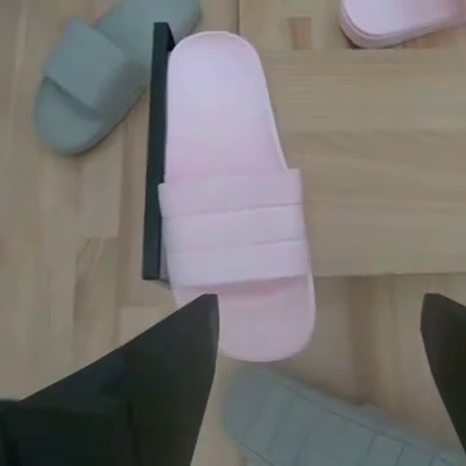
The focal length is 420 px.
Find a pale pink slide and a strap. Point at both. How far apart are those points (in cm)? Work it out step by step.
Pale pink slide: pixel (231, 188), depth ≈ 26.7 cm
Strap: pixel (92, 70), depth ≈ 45.3 cm
Offset across the image ≈ 23.1 cm
Depth offset = 45.3 − 26.7 = 18.6 cm
Total distance = √(offset across the image² + depth offset²) = √(23.1² + 18.6²) = 29.7 cm
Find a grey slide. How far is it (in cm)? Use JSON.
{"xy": [294, 427], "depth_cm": 38.3}
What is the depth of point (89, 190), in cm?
48.1
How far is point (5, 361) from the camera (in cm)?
43.9
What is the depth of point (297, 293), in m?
0.280
